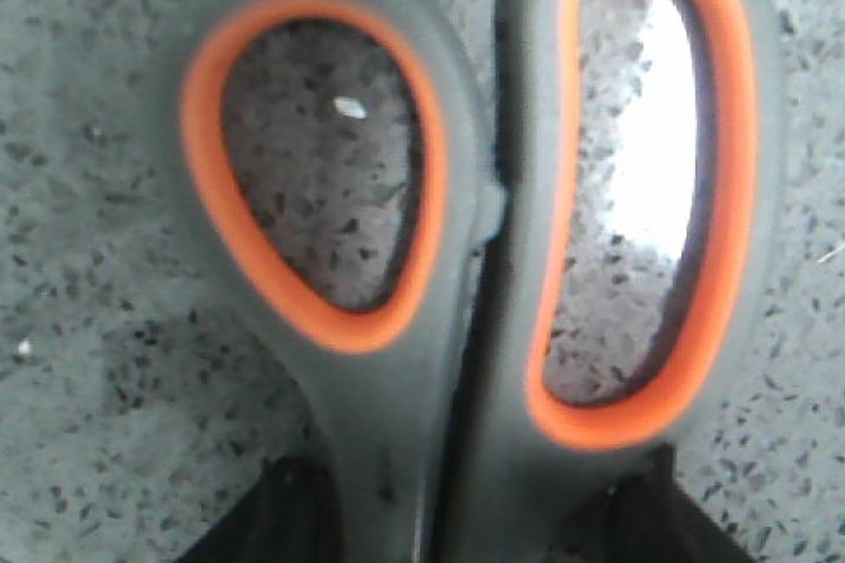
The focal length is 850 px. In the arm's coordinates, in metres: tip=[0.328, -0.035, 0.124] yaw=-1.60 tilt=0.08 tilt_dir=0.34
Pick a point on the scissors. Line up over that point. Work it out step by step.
Scissors: at (456, 462)
Spot straight below the gripper: (461, 522)
Error right in the picture ≈ 0.000 m
Error up in the picture ≈ 0.010 m
Picture right, in the arm's axes = (cos(yaw), sin(yaw)) = (cos(-1.60), sin(-1.60)) = (-0.029, -1.000)
Picture up, in the arm's axes = (-sin(yaw), cos(yaw)) = (1.000, -0.029)
Move = error right × picture right + error up × picture up = 0.000 × (-0.029, -1.000) + 0.010 × (1.000, -0.029) = (0.010, 0.000) m
New position = tip + move = (0.328, -0.035) + (0.010, 0.000) = (0.338, -0.035) m
Length of the move = √(0.010² + 0.000²) = 0.010 m
Already lined up (within 0.02 m)? 0.010 < 0.02, so yes
